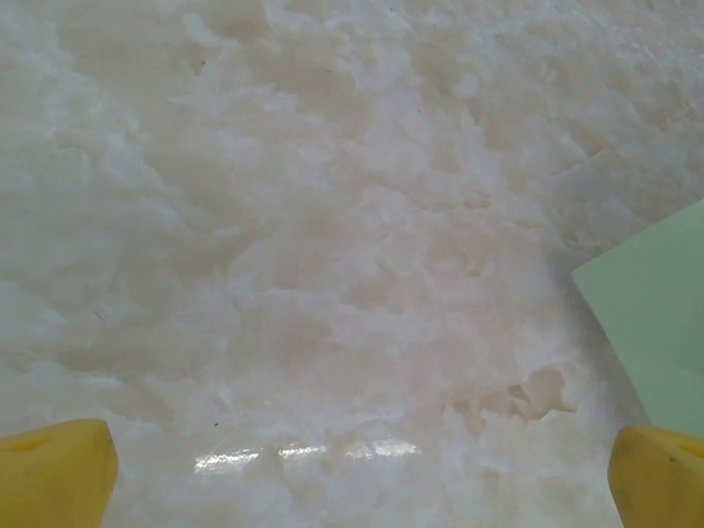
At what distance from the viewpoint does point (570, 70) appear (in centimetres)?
38.5

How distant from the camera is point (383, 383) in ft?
0.82

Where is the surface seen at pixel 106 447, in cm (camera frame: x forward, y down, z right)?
(9.4, 3.4, -4.6)

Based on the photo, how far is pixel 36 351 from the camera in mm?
203

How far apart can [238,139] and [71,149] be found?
3.09 inches

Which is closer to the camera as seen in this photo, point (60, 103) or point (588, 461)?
point (60, 103)

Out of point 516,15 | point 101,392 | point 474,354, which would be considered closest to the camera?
point 101,392

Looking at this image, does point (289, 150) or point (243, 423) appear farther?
point (289, 150)

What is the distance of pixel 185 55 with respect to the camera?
0.27 metres

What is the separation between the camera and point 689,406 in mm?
248

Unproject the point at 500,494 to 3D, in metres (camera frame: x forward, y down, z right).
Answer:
(0.251, 0.117, 0.076)

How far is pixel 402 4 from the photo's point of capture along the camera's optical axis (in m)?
0.34

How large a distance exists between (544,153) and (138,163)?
25.8 cm

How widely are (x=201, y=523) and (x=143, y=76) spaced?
0.21 metres

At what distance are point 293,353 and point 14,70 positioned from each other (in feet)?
0.62

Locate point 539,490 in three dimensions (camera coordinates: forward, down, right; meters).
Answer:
(0.258, 0.119, 0.098)

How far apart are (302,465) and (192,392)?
2.30 inches

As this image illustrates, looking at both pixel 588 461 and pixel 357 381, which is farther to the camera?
pixel 588 461

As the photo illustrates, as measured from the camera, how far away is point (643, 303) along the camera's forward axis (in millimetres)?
262

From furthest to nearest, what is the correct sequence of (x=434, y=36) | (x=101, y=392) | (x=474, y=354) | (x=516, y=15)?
(x=516, y=15) → (x=434, y=36) → (x=474, y=354) → (x=101, y=392)

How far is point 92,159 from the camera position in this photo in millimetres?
236

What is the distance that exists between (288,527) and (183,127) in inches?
7.75

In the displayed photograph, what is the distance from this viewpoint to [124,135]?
245 mm
